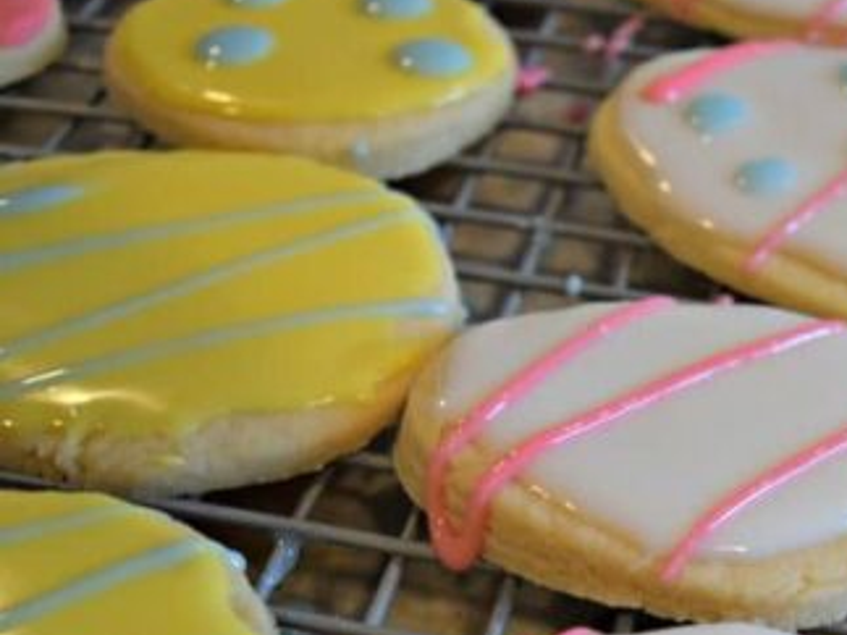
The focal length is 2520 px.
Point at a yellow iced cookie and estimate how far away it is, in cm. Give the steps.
Location: (315, 66)
Endpoints: (106, 56), (510, 77)
Size in pixels = √((510 - 106)² + (77 - 56)²) = 405 px
Real size ≈ 5.6 cm
Depth = focal length × real size / size in pixels = 2520 × 5.6 / 405 = 34.8 cm
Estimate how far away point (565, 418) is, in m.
0.30
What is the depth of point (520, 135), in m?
0.37
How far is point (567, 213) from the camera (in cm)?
35.2
